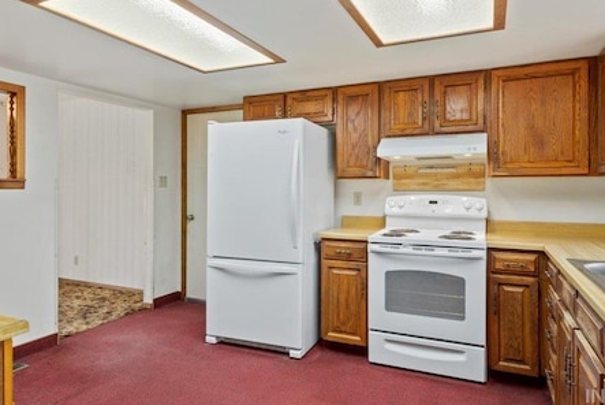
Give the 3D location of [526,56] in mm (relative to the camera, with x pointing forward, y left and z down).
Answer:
(2574, -1485, -965)

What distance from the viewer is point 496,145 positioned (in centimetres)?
287

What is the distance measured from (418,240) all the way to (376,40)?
1.35 m

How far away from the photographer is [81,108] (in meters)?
5.08

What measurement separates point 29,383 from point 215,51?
8.00 feet

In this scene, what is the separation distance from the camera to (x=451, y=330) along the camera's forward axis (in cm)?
271

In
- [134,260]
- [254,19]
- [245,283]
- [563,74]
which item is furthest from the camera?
[134,260]

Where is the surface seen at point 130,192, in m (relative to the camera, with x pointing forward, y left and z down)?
(4.76, 1.99, -0.13)

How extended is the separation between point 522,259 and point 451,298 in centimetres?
52

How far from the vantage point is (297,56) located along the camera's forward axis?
2608 millimetres

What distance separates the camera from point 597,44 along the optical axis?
2315 mm

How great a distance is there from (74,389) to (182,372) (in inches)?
25.2

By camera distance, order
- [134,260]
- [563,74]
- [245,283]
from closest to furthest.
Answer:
[563,74], [245,283], [134,260]

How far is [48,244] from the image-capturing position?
11.0 ft

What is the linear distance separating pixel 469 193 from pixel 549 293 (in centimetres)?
106

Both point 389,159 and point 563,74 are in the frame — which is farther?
point 389,159

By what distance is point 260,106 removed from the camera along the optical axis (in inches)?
145

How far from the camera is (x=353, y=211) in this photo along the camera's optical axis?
12.1ft

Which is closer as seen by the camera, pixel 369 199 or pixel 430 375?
pixel 430 375

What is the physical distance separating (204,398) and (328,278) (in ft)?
3.86

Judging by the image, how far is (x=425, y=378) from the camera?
2738 millimetres

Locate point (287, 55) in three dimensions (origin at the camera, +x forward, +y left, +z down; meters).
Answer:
(2.58, 0.09, -0.96)

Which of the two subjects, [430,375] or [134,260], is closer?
[430,375]
